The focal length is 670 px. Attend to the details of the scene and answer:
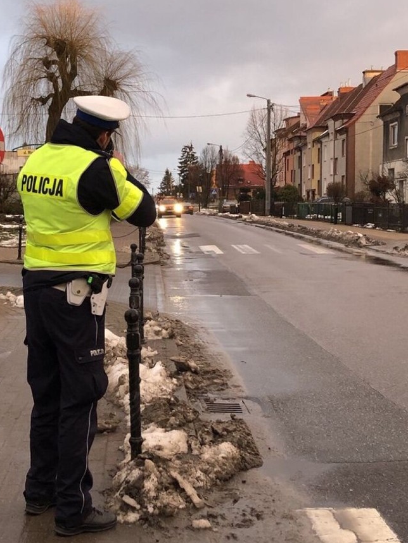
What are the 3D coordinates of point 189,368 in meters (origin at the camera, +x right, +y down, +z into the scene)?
(-0.14, 0.94, 6.48)

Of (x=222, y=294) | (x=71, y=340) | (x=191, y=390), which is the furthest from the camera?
(x=222, y=294)

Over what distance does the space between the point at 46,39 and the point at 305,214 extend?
75.3 feet

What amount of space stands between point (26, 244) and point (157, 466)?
4.69 ft

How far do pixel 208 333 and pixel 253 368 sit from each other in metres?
1.88

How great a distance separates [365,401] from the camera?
225 inches

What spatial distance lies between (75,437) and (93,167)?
132cm

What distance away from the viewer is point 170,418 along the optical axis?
458 centimetres

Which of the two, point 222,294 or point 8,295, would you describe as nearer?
point 8,295

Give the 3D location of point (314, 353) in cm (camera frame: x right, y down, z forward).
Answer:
(123, 91, 750)

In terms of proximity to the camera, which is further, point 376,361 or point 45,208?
point 376,361

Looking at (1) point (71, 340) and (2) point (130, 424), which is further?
(2) point (130, 424)

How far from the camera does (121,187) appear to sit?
124 inches

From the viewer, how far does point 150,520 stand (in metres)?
3.39

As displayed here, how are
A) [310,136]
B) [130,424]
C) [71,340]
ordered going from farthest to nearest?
[310,136] > [130,424] > [71,340]

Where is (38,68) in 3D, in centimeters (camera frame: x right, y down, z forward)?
(-713, -877, 2845)

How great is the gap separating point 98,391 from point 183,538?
826 millimetres

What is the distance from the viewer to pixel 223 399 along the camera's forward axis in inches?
231

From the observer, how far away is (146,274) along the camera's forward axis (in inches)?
596

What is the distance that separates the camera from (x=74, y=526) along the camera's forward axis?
3238mm

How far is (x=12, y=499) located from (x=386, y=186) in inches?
1340

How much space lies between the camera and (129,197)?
318 centimetres

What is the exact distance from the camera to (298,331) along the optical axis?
8.74m
